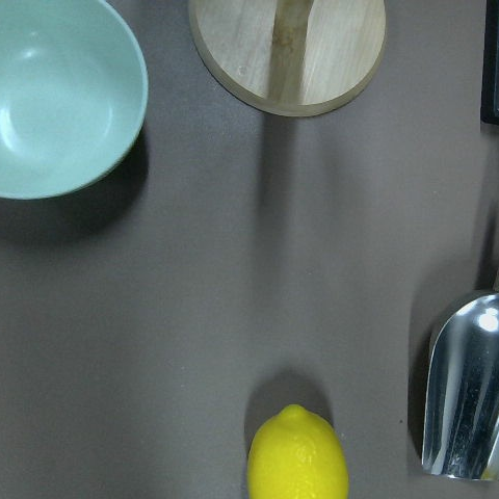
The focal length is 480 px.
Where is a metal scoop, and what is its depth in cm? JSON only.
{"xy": [496, 345], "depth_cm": 34.7}
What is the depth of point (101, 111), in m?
0.327
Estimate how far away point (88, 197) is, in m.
0.332
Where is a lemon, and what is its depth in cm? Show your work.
Location: (295, 457)
Endpoints: (250, 451), (342, 451)
Size in pixels = 342 - 250 = 92 px
True size ≈ 5.8 cm
Distance = focal length × true size / size in pixels = 480 × 5.8 / 92 = 30.3 cm
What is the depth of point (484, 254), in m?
0.386
